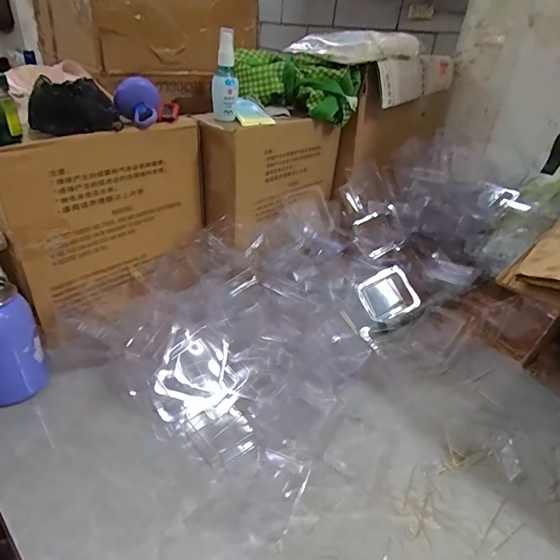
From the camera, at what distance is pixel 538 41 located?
805mm

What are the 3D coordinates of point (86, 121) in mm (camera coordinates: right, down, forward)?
(-235, -191, 487)

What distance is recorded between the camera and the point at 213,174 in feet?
2.098

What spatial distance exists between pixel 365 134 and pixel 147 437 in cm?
65.0

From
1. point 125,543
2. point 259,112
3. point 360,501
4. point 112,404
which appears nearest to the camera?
point 125,543

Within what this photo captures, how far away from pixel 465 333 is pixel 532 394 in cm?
11.9

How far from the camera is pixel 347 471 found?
42.9cm

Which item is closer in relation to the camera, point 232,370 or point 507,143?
point 232,370

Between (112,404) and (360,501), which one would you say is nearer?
(360,501)

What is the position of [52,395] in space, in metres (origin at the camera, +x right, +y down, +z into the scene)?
(-0.276, 0.141, 0.488)

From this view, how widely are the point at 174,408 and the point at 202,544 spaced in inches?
5.88

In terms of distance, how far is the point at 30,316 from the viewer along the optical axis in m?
0.458

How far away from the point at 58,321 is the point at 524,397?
0.635 m

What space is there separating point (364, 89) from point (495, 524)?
2.211 ft

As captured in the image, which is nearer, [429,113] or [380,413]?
[380,413]

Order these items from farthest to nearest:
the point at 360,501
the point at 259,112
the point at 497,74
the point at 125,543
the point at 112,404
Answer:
the point at 497,74 → the point at 259,112 → the point at 112,404 → the point at 360,501 → the point at 125,543

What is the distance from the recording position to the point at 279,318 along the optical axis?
1.848 feet

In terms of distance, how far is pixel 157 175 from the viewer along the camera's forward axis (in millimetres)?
583

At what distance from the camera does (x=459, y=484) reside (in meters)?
0.421

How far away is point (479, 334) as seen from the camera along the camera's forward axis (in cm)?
62.6

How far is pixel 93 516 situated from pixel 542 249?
1.782ft

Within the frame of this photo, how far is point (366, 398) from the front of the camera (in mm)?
508

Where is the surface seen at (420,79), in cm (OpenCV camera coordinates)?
(27.7, -39.4, 79.2)
